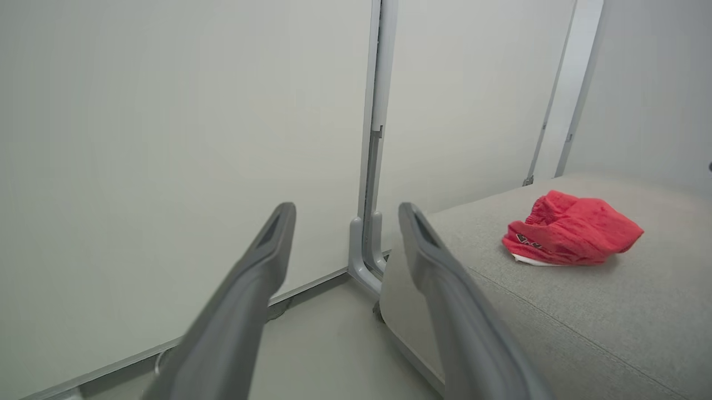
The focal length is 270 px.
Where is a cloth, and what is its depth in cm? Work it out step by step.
Position in the image: (574, 231)
Opposite edges: (567, 264), (580, 198)
Size in pixels = √((580 − 567)² + (264 − 198)²) = 67 px
Real size ≈ 10.3 cm
Distance = focal length × real size / size in pixels = 270 × 10.3 / 67 = 41.5 cm
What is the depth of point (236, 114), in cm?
51.3
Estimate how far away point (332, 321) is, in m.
0.745
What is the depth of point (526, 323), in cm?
35.8
